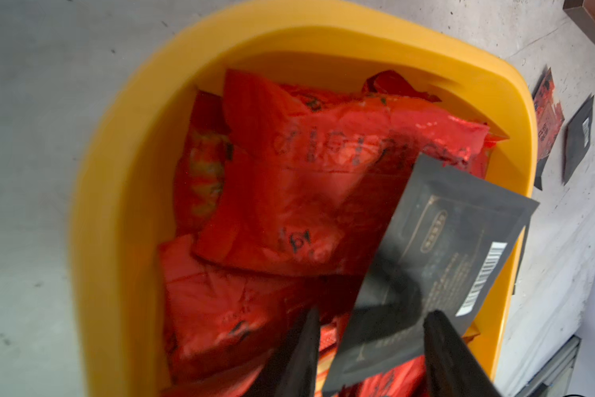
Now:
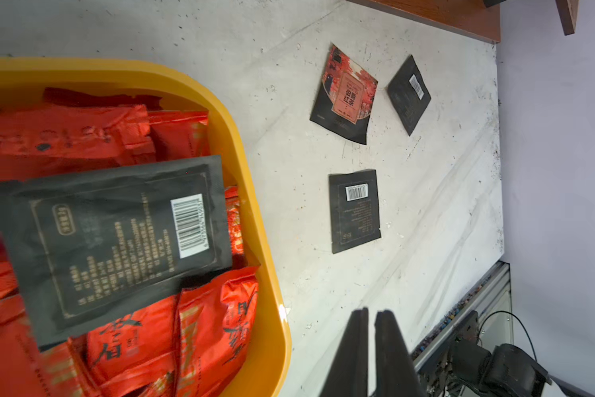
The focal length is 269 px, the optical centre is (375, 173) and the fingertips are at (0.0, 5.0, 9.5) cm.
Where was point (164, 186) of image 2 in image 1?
[499, 222]
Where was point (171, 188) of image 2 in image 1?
[500, 226]
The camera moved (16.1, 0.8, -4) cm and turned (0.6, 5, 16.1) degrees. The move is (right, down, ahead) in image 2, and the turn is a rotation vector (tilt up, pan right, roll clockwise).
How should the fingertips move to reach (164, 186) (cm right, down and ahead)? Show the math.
Same point in image 1: (499, 222)
Lens distortion: small
With the camera's turn undone = (499, 222) rotated by (-0.6, -5, -16.1) degrees = (481, 191)
Disparity in x = 481 − 164 = 317 px
Pixels from centre = 481 − 375 = 106 px
Depth = (focal length × move right − pixels from centre × move ahead) / disparity = (269 × 16.1 − 106 × (-4)) / 317 = (4330.9 − (-424)) / 317 = 4754.9 / 317 = 15.0 cm
Right of the camera = (x − centre x) × depth / focal length = (164 − 375) × 15.0 / 269 = -11.8 cm
Down from the camera = (y − centre y) × depth / focal length = (186 − 173) × 15.0 / 269 = 0.7 cm
Offset = (right, down, depth) − fingertips = (-11.8, 0.7, 15.0) − (0.0, 5.0, 9.5) = (-11.8, -4.3, 5.5) cm
Is that point where the fingertips would close? no
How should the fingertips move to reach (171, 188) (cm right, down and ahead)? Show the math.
Same point in image 1: (500, 226)
Lens distortion: small
With the camera's turn undone = (500, 226) rotated by (-0.6, -5, -16.1) degrees = (483, 195)
Disparity in x = 483 − 171 = 312 px
Pixels from centre = 483 − 375 = 108 px
Depth = (focal length × move right − pixels from centre × move ahead) / disparity = (269 × 16.1 − 108 × (-4)) / 312 = (4330.9 − (-432)) / 312 = 4762.9 / 312 = 15.3 cm
Right of the camera = (x − centre x) × depth / focal length = (171 − 375) × 15.3 / 269 = -11.6 cm
Down from the camera = (y − centre y) × depth / focal length = (188 − 173) × 15.3 / 269 = 0.9 cm
Offset = (right, down, depth) − fingertips = (-11.6, 0.9, 15.3) − (0.0, 5.0, 9.5) = (-11.6, -4.1, 5.8) cm
Is that point where the fingertips would close? no
